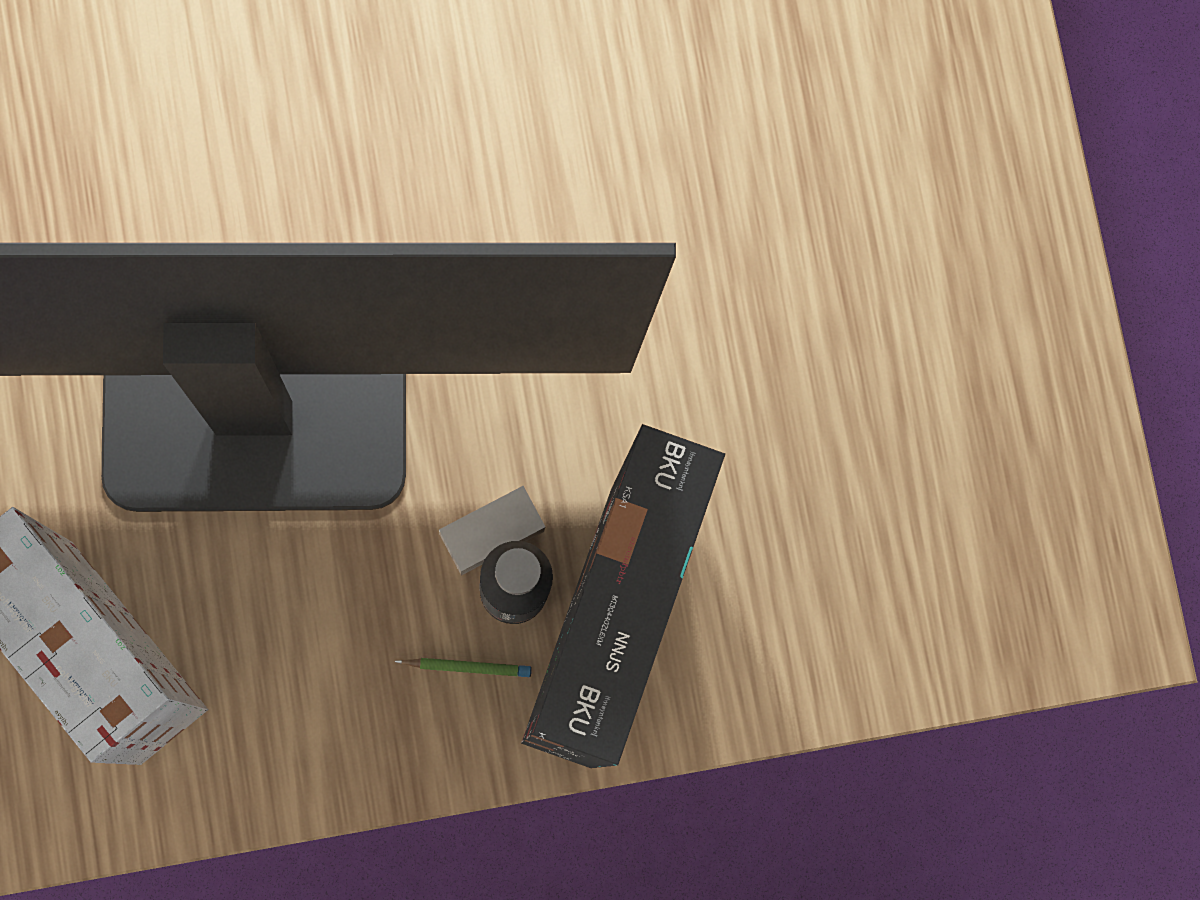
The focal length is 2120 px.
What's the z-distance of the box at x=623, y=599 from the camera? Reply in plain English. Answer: That's 1.26 m.
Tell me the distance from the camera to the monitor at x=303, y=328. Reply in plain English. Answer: About 1.31 m.
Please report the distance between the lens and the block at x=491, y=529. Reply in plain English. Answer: Roughly 1.52 m.
